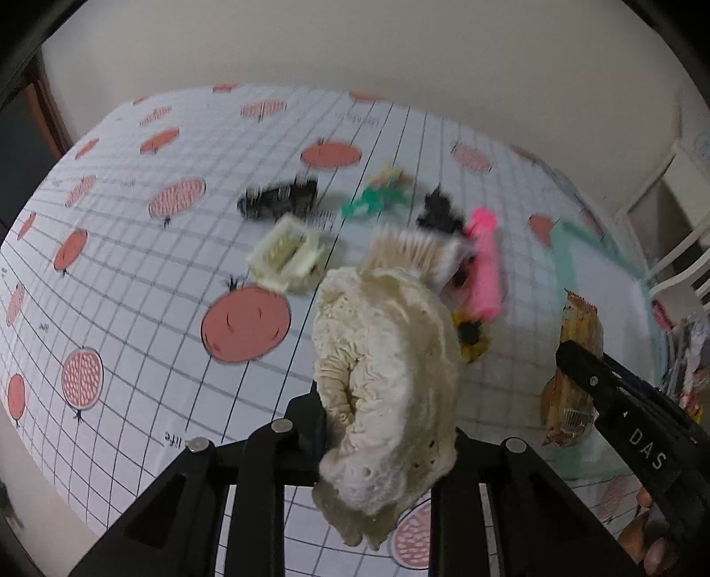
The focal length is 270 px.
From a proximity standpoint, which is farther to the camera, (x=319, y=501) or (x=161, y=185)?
(x=161, y=185)

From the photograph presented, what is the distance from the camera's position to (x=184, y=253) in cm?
21.1

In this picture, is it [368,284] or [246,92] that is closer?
[368,284]

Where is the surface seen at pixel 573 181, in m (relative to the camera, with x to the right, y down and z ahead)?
(0.449, -0.255, 0.378)

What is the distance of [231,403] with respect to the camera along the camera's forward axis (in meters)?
0.168

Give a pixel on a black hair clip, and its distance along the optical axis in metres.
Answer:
(279, 199), 0.215 metres

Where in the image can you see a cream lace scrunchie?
(385, 377)

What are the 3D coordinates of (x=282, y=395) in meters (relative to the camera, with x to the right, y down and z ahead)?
(-0.049, 0.061, 0.175)

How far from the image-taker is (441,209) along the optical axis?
0.237 m

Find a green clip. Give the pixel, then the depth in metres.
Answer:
(377, 195), 0.244 metres

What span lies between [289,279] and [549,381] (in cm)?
24.7

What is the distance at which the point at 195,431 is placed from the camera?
0.507 feet

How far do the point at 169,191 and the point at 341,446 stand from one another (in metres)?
0.319

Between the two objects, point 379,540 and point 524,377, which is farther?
point 524,377

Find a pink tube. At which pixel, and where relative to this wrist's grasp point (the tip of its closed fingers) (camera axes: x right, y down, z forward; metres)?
[484, 266], offset (0.116, -0.070, 0.091)

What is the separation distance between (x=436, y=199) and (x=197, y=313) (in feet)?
0.788

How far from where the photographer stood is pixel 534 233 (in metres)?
0.279

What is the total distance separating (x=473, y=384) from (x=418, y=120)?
394 millimetres

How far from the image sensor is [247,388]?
0.570ft

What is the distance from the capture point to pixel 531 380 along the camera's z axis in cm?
19.9

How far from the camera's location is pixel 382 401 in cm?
6.8

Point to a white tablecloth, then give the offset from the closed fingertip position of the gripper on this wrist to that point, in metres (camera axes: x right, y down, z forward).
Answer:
(132, 275), offset (-0.208, -0.063, 0.064)
